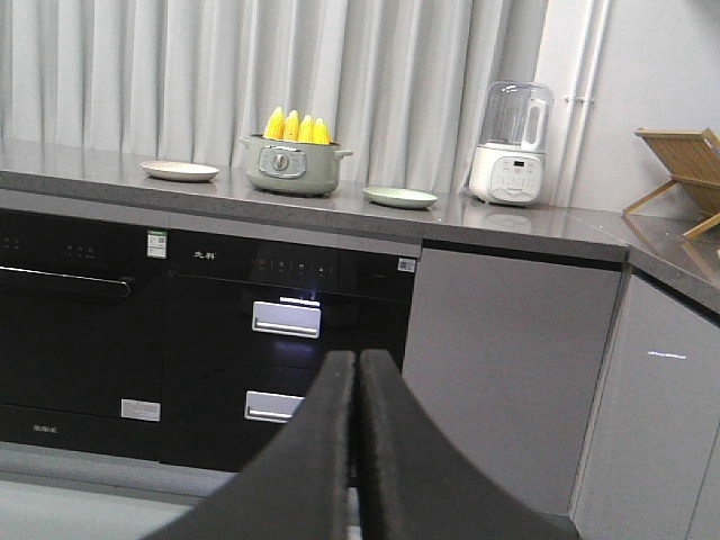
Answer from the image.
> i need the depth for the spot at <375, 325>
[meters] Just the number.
1.366
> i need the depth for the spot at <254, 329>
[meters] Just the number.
1.368
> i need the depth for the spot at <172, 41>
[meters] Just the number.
1.811
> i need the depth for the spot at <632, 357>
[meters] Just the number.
1.222
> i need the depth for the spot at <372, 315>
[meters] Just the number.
1.358
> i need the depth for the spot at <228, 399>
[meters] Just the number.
1.418
